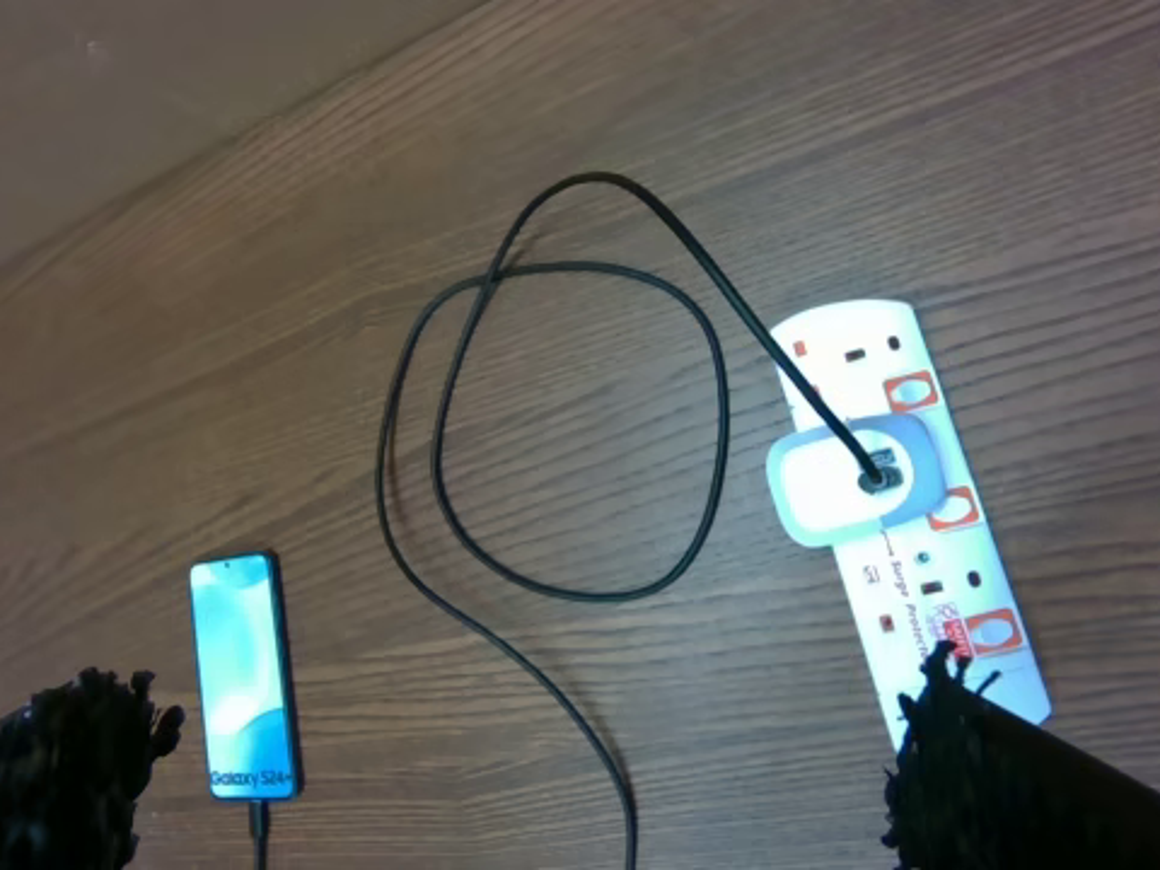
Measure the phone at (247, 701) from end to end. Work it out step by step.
Real size ≈ 15.7 cm
Edges: (232, 557), (257, 798)
Size in pixels = sqrt((257 - 232)^2 + (798 - 557)^2) = 242 px
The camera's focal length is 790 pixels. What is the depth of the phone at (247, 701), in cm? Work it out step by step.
Depth = focal length * real size / size in pixels = 790 * 15.7 / 242 = 51.3 cm
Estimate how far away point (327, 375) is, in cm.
52.1
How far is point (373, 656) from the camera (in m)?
0.491
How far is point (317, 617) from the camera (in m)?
0.510
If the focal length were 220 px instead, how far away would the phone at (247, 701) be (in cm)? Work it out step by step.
Depth = focal length * real size / size in pixels = 220 * 15.7 / 242 = 14.3 cm
